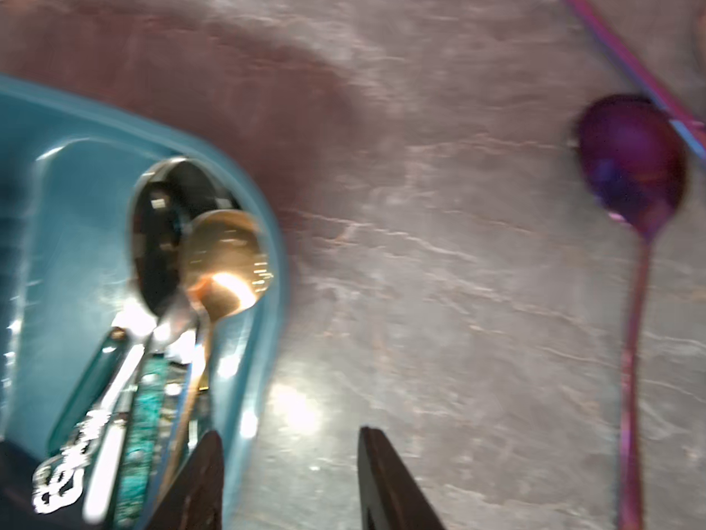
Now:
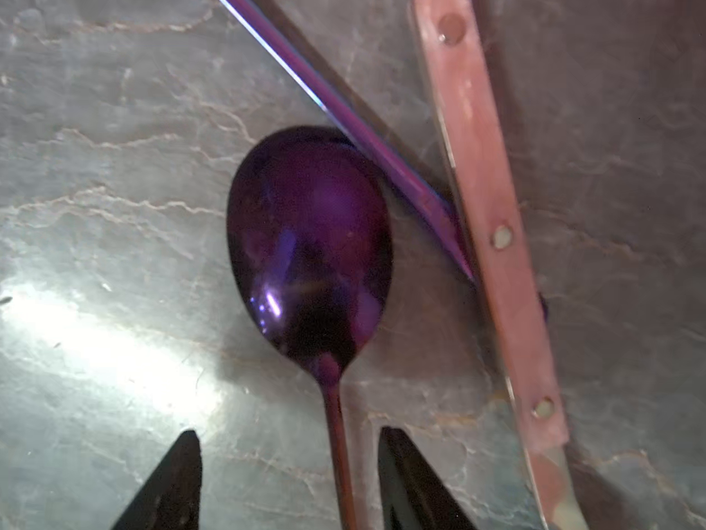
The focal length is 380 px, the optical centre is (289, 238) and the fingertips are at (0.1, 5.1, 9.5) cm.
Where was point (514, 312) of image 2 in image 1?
out of view
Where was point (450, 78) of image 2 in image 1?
out of view
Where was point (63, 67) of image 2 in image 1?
[474, 64]
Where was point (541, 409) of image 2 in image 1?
out of view
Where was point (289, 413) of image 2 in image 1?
[586, 283]
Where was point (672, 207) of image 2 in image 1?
out of view
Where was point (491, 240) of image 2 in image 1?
out of view
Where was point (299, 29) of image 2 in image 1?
[622, 37]
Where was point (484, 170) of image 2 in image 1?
out of view
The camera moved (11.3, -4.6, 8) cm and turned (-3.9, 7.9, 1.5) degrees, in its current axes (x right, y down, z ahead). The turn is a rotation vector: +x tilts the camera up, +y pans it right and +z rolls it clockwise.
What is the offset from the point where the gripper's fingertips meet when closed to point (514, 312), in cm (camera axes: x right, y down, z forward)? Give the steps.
Match in image 1: out of view, so can't triangulate
Depth ≈ 9.6 cm
Right of the camera ≈ 5.7 cm
Down from the camera ≈ 1.7 cm
Offset = (right, down, depth) − fingertips = (5.7, 1.7, 9.6) − (0.1, 5.1, 9.5) = (5.6, -3.4, 0.1) cm
Between the fingers? no
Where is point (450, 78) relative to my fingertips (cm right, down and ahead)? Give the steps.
Match in image 1: out of view, so can't triangulate
Depth ≈ 8.6 cm
Right of the camera ≈ 3.6 cm
Down from the camera ≈ -3.4 cm
Offset = (right, down, depth) − fingertips = (3.6, -3.4, 8.6) − (0.1, 5.1, 9.5) = (3.5, -8.5, -0.9) cm
Between the fingers? no
